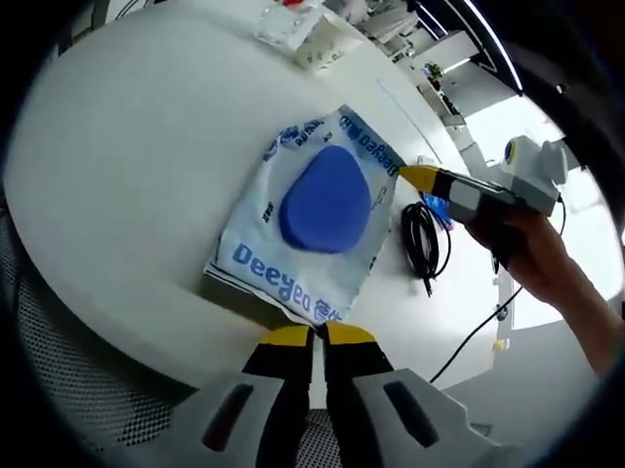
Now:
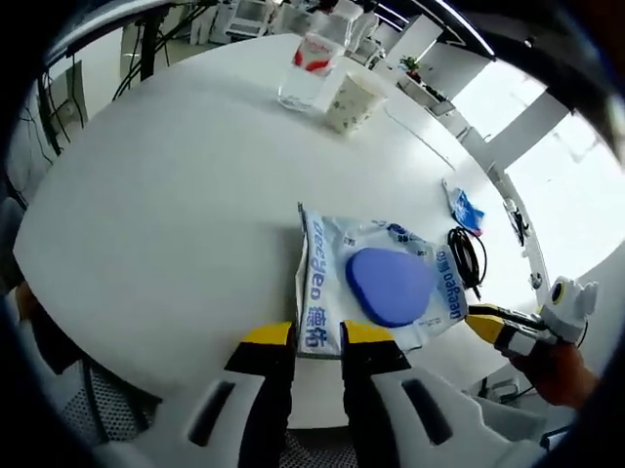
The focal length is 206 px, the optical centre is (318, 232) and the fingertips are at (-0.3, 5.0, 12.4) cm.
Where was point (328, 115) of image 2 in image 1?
[297, 52]
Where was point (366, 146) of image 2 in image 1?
[331, 88]
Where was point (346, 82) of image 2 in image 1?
[320, 21]
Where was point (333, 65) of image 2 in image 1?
[311, 5]
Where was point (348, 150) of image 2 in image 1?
[310, 86]
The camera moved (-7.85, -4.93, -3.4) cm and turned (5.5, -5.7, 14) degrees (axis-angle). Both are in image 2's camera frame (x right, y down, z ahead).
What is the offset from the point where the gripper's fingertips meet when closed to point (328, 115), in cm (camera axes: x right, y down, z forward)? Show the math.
Same point in image 1: (297, 52)
Lens distortion: too large to triangulate
Estimated depth ≈ 25.7 cm
Right of the camera ≈ 1.4 cm
Down from the camera ≈ -16.5 cm
From the fingertips = (right, down, depth) - fingertips = (1.4, -16.5, 25.7) - (-0.3, 5.0, 12.4) = (1.7, -21.5, 13.3) cm
Between the fingers? no
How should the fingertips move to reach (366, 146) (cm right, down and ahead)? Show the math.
Same point in image 1: (331, 88)
Lens distortion: too large to triangulate
Estimated depth ≈ 28.8 cm
Right of the camera ≈ 7.3 cm
Down from the camera ≈ -13.0 cm
From the fingertips = (right, down, depth) - fingertips = (7.3, -13.0, 28.8) - (-0.3, 5.0, 12.4) = (7.6, -18.0, 16.4) cm
Between the fingers? no
